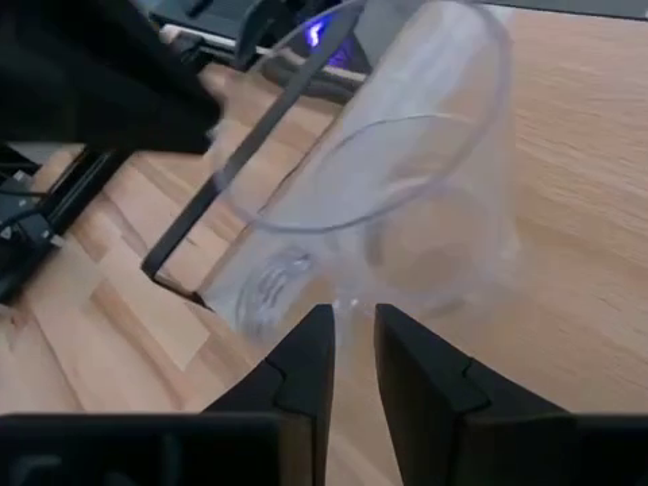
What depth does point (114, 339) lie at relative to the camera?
43.5 centimetres

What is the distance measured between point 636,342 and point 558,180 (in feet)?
0.202

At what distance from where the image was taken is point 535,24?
20.0cm

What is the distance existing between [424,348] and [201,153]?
91 mm

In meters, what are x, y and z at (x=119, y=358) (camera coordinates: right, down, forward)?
(-0.198, 0.112, 0.420)

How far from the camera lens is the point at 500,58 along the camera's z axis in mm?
200

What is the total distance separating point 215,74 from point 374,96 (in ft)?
1.373

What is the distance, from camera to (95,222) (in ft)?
1.789

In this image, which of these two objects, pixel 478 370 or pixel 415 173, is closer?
pixel 478 370

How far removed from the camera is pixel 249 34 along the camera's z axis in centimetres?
52.6

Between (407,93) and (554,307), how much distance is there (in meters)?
0.123

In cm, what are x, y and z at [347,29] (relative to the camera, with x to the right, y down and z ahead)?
(1.1, -10.1, 20.8)

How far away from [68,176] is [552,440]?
2.212 ft

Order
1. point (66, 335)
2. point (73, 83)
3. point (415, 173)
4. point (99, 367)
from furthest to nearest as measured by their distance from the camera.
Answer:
point (66, 335) → point (99, 367) → point (415, 173) → point (73, 83)

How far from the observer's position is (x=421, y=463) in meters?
0.073

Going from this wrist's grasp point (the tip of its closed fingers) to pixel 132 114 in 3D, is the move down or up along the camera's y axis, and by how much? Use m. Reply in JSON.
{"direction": "up", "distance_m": 0.054}

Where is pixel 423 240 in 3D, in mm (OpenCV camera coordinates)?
(37, -1, 168)

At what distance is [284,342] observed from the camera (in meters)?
0.082

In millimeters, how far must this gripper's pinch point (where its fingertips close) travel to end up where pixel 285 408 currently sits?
52

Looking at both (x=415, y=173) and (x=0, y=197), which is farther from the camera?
(x=0, y=197)

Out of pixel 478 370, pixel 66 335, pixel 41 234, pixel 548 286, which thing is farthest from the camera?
pixel 41 234

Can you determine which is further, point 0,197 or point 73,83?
point 0,197

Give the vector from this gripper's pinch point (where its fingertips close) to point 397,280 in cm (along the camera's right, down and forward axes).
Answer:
(1.8, -0.6, 5.6)

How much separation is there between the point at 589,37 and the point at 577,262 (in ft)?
0.341

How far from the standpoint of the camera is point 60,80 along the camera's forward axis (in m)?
0.106

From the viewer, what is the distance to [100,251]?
0.512 meters

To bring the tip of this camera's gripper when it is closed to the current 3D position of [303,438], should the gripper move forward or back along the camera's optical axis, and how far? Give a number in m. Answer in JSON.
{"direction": "back", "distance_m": 0.059}
